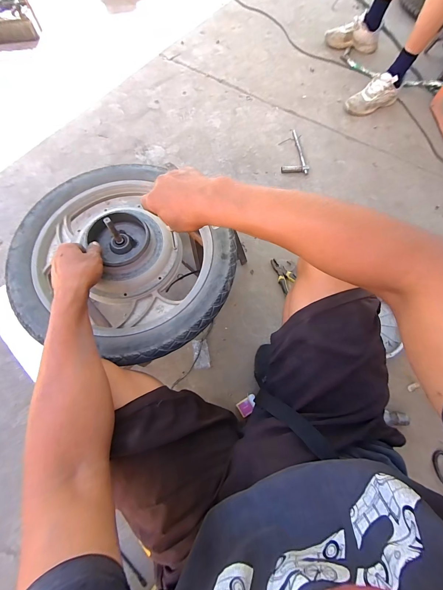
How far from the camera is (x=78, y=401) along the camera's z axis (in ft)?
1.009

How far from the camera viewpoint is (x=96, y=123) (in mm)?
1047

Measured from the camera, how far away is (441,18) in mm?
813

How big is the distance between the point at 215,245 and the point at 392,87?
110.1 centimetres

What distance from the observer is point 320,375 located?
0.423m

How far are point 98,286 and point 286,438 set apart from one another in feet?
1.359

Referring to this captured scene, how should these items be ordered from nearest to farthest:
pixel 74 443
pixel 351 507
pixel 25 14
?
pixel 351 507 < pixel 74 443 < pixel 25 14

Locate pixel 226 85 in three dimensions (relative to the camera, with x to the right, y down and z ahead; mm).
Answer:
(22, -939, 1134)

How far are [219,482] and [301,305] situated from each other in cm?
31.2

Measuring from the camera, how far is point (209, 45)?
3.931 ft

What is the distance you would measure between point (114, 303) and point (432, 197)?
1.124 m

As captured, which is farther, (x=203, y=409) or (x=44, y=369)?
(x=203, y=409)

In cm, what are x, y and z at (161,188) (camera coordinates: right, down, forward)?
(-8.0, -14.3, 33.9)

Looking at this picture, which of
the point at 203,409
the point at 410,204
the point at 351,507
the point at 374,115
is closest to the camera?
the point at 351,507

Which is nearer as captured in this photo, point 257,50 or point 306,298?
point 306,298

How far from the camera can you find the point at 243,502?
0.328 m

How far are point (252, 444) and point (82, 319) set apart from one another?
32.4cm

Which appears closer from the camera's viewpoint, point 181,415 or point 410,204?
point 181,415

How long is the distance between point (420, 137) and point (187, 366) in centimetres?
124.3

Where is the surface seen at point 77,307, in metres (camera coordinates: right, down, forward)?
(-0.202, 0.018, 0.357)

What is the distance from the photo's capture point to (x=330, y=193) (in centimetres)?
97.4

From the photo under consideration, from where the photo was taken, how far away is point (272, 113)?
1074 millimetres

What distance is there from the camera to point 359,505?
0.797ft
